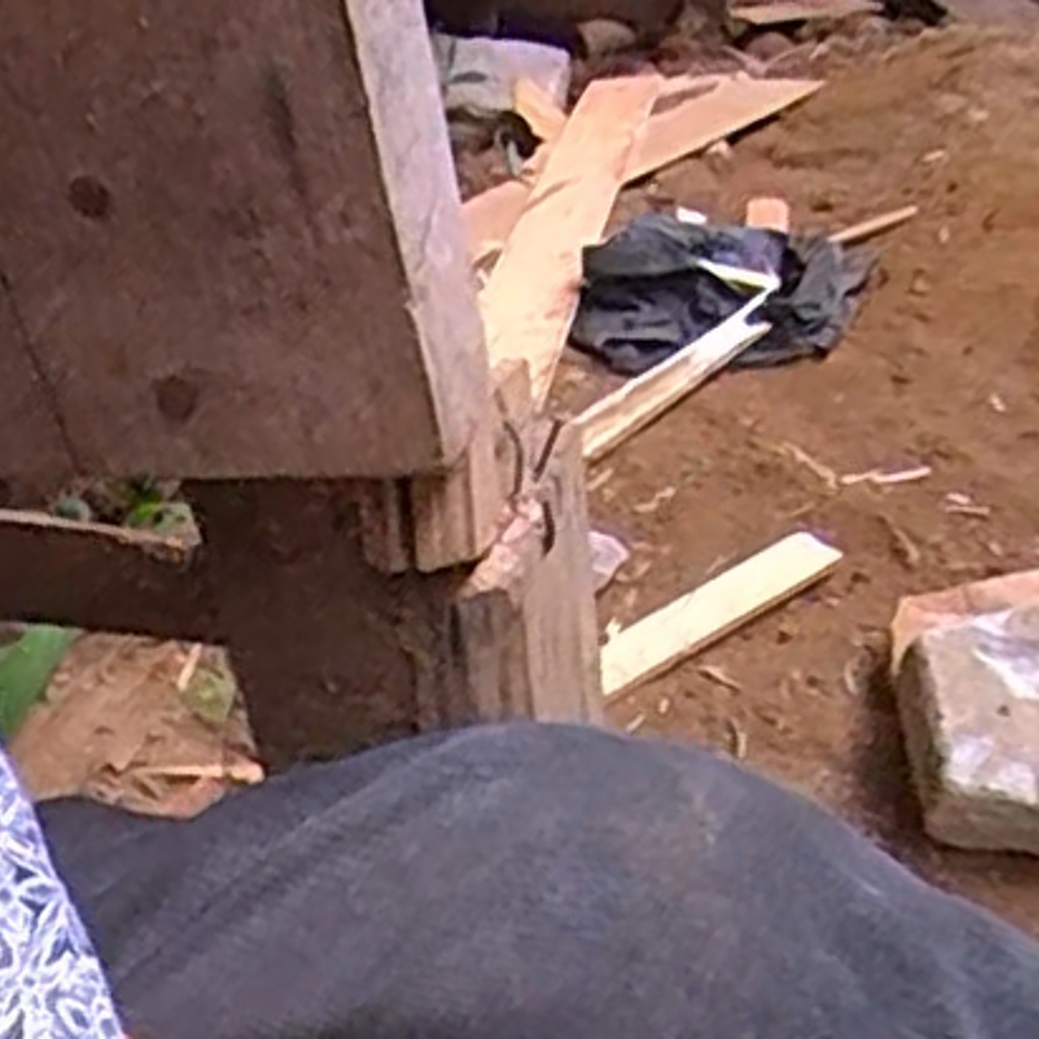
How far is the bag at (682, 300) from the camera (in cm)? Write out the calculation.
Endpoints: (582, 285), (847, 324)
Physical size ~ 22.8 cm
Apparent size = sqrt((847 - 582)**2 + (324 - 285)**2) = 268 px
Focal length ~ 1490 px
Distance = focal length * physical size / apparent size = 1490 * 22.8 / 268 = 126.8 cm
